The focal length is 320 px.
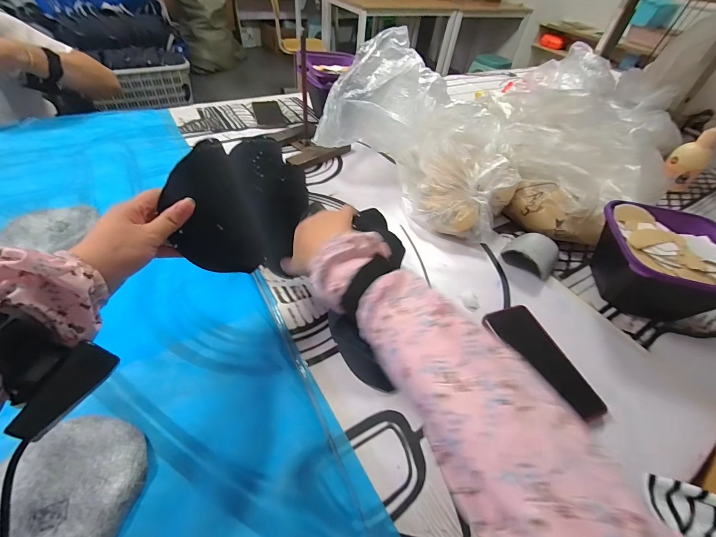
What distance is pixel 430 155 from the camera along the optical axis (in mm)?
640

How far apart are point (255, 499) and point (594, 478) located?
0.289 meters

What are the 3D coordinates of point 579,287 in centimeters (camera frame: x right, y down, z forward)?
(37.8, 3.3, 55.1)

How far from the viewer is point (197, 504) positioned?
1.009ft

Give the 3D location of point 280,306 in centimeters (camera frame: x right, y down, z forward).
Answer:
(-11.2, 5.5, 46.8)

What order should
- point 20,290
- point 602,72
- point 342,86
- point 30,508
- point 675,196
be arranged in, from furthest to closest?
point 602,72 → point 675,196 → point 342,86 → point 30,508 → point 20,290

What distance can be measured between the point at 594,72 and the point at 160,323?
50.87 inches

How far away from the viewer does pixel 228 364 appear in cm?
40.3

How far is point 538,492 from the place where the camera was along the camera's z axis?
15.9 centimetres

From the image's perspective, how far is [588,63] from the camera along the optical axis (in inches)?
39.06

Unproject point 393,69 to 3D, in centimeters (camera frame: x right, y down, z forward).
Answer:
(7.5, -41.8, 68.1)

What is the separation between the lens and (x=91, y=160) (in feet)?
2.289

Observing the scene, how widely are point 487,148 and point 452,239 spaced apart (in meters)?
0.179

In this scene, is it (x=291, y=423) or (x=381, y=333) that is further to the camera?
(x=291, y=423)

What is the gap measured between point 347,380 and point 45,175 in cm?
72.2

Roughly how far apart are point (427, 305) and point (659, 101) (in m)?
0.930

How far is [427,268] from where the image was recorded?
561mm

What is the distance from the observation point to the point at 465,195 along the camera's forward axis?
59.8 cm

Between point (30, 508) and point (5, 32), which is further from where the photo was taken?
point (5, 32)

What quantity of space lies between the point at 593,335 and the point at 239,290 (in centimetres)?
53.2

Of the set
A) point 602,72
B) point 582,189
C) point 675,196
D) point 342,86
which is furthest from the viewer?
point 602,72

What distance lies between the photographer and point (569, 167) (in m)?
0.578

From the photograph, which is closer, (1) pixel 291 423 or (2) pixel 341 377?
(1) pixel 291 423
